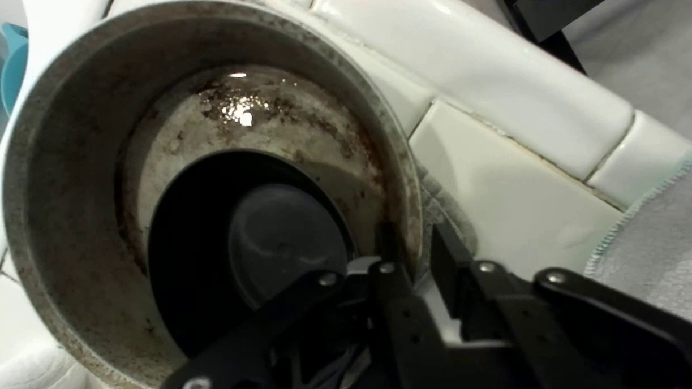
Q: Please tell me the depth of the black cup at (286, 238) as seen from the camera.
(A) 8.0 inches
(B) 2.7 inches
(C) 5.6 inches
(D) 3.9 inches
A: A
Q: Checking: how far is the spot at pixel (357, 33) from my camera right now?
(A) 8.0 inches
(B) 13.7 inches
A: A
Q: hey which is further back, the spot at pixel (448, 334) or the spot at pixel (340, 284)
(A) the spot at pixel (448, 334)
(B) the spot at pixel (340, 284)
A: A
Q: the depth at the spot at pixel (574, 293)?
(A) 4.5 inches
(B) 7.9 inches
A: A
Q: From the camera, how far is the spot at pixel (541, 92)?
(A) 7.6 inches
(B) 13.6 inches
A: A
Q: Where along the depth axis is the spot at pixel (300, 140), counting from the camera?
(A) 7.6 inches
(B) 4.1 inches
A: A
Q: How far off is the black cup at (286, 238) from the spot at pixel (357, 33)?
(A) 2.2 inches
(B) 4.2 inches
A: B
Q: dist the spot at pixel (17, 348) to the spot at pixel (541, 92)?
(A) 13.4 inches
(B) 5.7 inches
(C) 8.7 inches
A: A
